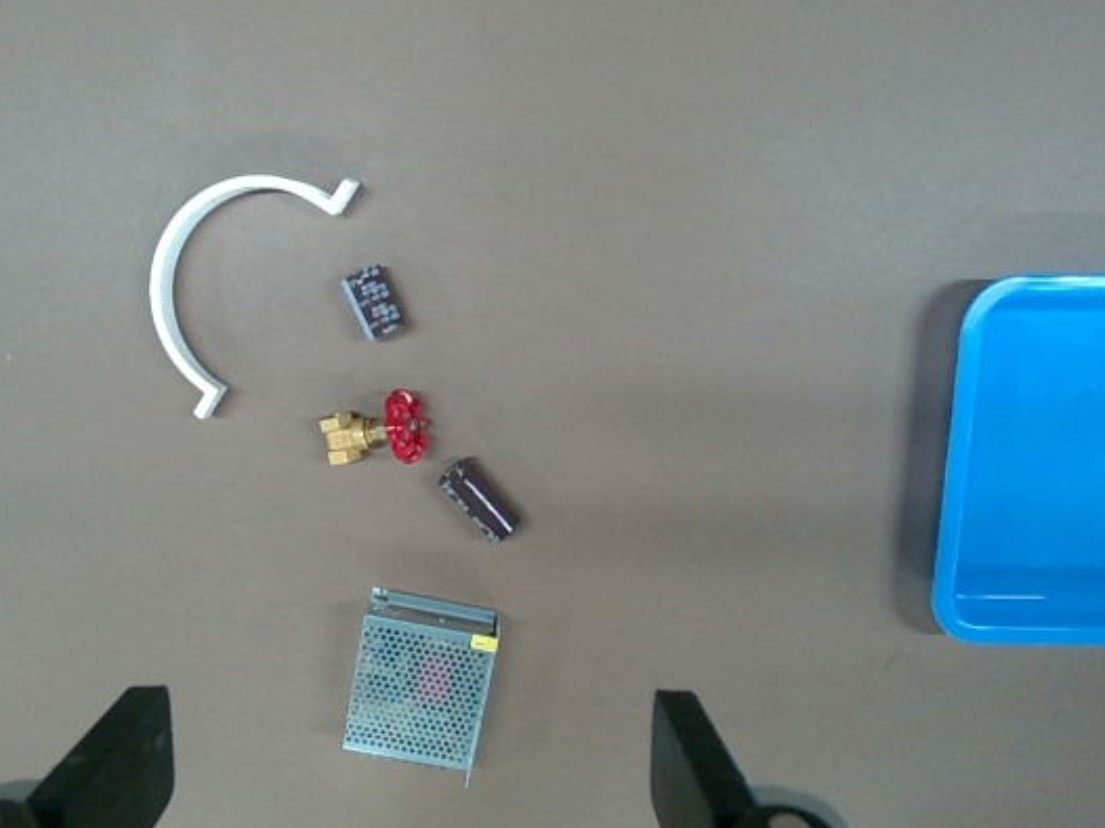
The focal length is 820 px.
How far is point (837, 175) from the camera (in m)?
0.564
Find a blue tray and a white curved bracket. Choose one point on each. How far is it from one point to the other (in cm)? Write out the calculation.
Blue tray: pixel (1032, 545), depth ≈ 60.3 cm
White curved bracket: pixel (192, 213), depth ≈ 56.0 cm
Difference in the image plane ≈ 65.6 cm
Depth difference = 60.3 - 56.0 = 4.3 cm
Total distance = √(difference in the image plane² + depth difference²) = √(65.6² + 4.3²) = 65.7 cm
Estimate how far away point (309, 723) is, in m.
0.645
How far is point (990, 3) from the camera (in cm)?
54.2
